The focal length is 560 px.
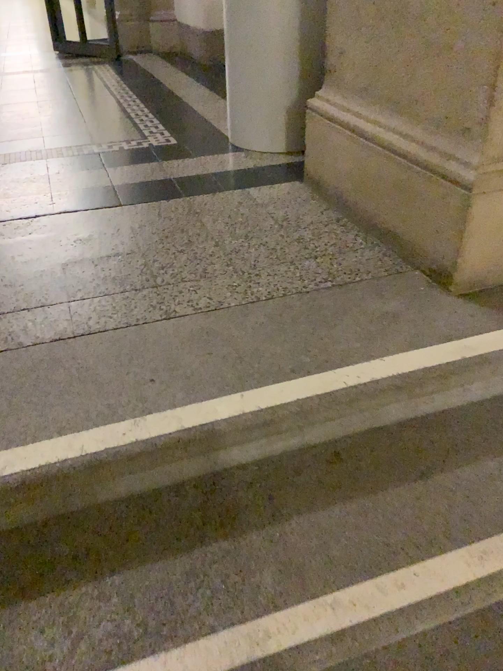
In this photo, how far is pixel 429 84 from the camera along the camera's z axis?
4.01 ft

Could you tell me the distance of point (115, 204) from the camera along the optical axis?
5.92 feet

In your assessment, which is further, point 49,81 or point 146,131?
point 49,81

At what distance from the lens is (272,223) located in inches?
64.2

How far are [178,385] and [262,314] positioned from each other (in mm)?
282

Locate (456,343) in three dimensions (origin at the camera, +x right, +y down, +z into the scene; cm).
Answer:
(40, 3, 109)

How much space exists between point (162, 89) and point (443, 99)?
2823 millimetres

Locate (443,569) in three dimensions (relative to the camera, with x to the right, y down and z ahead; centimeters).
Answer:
(30, 37, 86)

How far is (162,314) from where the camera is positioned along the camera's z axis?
1217 mm

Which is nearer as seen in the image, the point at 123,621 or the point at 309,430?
the point at 123,621

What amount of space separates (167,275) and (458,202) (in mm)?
685

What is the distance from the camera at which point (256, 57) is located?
6.61ft

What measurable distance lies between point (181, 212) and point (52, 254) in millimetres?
421

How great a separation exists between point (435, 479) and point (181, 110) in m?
2.57

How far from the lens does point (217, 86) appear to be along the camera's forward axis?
12.2 feet

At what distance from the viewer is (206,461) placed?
3.33 ft

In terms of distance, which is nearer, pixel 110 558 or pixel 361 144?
pixel 110 558

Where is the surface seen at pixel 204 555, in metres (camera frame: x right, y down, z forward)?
(-0.07, 0.36, 0.89)

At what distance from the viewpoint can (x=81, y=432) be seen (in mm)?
915

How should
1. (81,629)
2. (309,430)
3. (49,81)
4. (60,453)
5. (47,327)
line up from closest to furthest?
1. (81,629)
2. (60,453)
3. (309,430)
4. (47,327)
5. (49,81)

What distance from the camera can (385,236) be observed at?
1.47 meters

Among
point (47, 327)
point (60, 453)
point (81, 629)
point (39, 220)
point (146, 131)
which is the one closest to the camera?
point (81, 629)

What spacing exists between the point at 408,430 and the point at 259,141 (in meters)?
1.42
